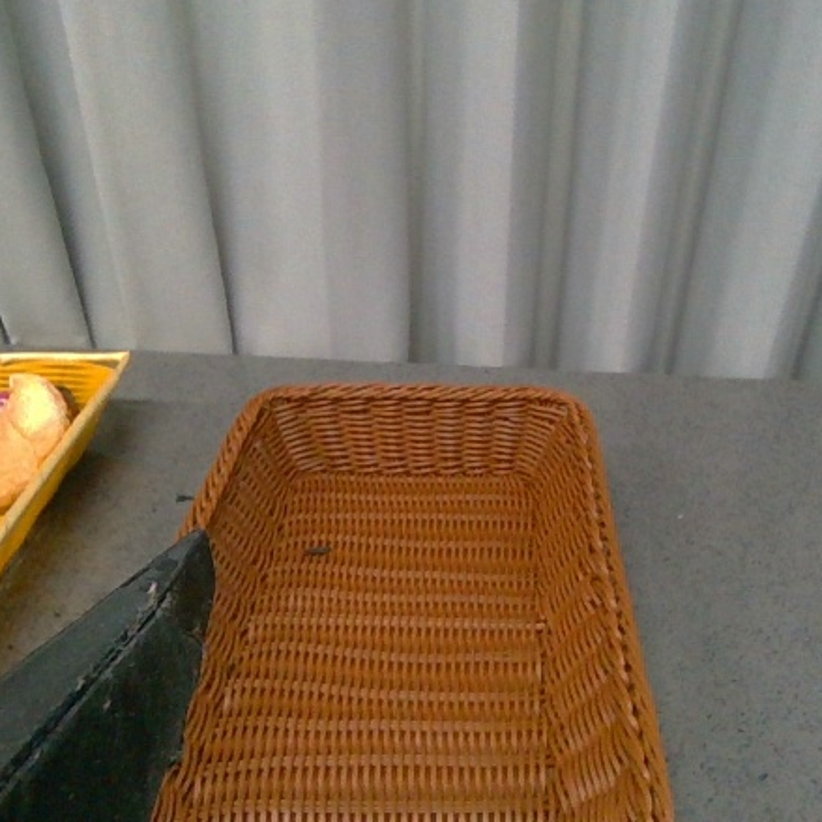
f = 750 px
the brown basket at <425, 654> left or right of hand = left
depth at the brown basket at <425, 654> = 16.3 inches
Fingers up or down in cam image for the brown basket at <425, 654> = down
